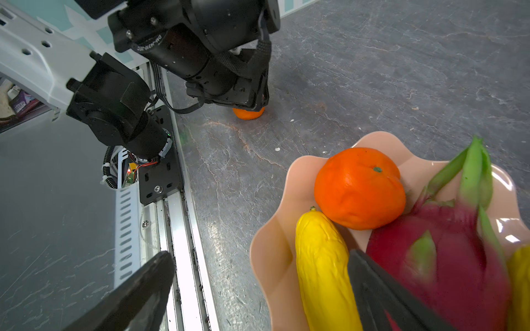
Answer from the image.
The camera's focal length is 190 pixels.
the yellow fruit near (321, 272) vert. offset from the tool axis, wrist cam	down 2.6 inches
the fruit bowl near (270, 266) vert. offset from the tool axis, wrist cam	down 3.2 inches
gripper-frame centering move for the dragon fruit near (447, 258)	right 5.2 inches; down 1.2 inches
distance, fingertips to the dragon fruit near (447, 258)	5.4 inches
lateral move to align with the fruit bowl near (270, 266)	right 0.4 inches
